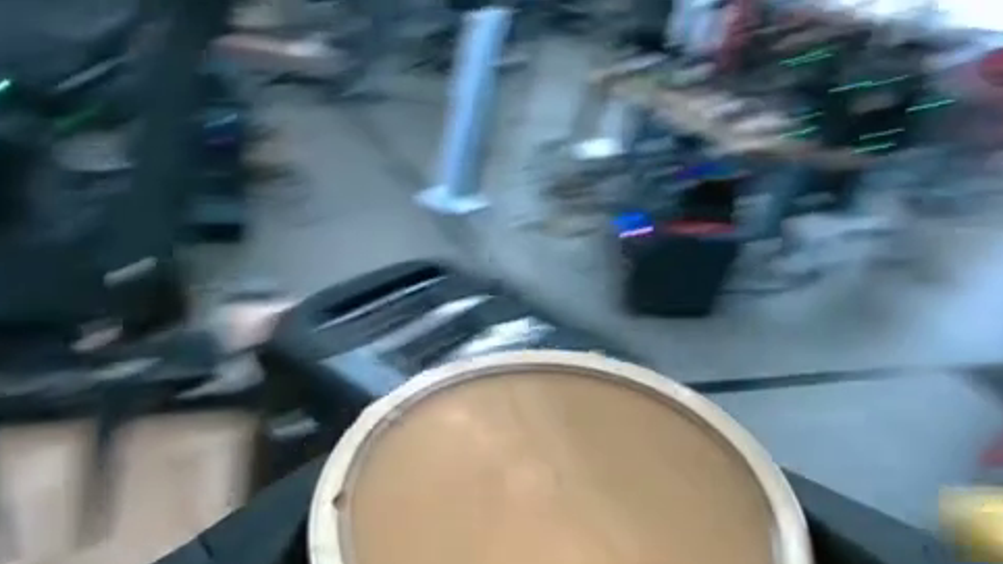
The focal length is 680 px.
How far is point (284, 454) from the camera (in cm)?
44.1
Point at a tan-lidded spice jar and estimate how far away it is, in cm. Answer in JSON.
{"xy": [560, 542], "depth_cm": 8.4}
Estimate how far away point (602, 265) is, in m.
3.125
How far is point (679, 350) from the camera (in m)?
2.586
